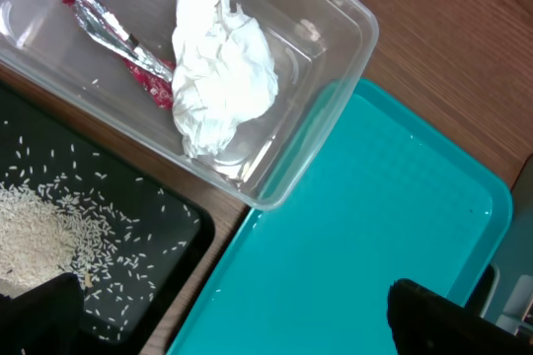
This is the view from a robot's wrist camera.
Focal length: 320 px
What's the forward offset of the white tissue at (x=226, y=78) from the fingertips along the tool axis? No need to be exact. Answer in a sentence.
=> The gripper's remaining advance to be level with the white tissue at (x=226, y=78) is 23 cm.
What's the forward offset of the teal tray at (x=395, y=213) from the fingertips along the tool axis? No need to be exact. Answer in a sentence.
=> The gripper's remaining advance to be level with the teal tray at (x=395, y=213) is 26 cm.
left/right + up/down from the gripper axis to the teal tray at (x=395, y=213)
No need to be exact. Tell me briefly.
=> Go 19 cm to the right and 14 cm down.
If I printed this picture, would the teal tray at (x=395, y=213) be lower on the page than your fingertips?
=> No.
